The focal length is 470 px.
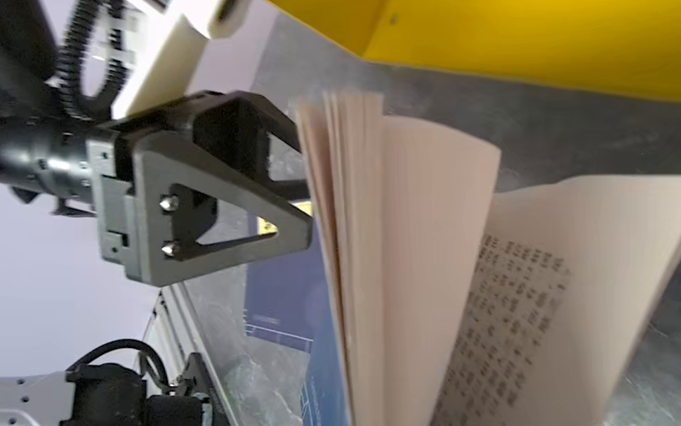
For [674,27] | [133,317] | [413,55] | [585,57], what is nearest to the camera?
[674,27]

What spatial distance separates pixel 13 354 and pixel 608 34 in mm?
855

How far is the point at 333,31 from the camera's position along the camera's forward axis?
43.8cm

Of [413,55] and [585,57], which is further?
[413,55]

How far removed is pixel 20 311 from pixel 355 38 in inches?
24.78

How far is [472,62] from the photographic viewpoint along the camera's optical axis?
33.4 cm

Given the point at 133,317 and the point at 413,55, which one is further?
the point at 133,317

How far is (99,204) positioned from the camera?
230 mm

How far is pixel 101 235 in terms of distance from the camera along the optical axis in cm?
23.6

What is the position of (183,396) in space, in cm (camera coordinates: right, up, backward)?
(-16.9, -18.7, -54.1)

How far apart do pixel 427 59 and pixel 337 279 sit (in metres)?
0.330

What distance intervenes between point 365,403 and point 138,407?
1.596ft

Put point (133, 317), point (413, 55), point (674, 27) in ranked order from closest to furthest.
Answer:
point (674, 27)
point (413, 55)
point (133, 317)

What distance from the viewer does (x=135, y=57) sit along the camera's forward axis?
0.226 metres

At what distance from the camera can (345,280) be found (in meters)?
0.080

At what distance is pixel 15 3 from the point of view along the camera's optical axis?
23.0 centimetres

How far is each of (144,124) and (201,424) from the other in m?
0.389

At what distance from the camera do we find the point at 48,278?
73.6cm

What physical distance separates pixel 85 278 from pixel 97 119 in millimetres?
601

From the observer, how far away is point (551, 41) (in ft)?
0.924

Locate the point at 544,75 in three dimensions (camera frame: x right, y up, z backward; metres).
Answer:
(0.127, 0.079, -0.280)

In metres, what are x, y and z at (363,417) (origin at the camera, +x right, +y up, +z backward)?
(0.004, -0.031, -0.077)
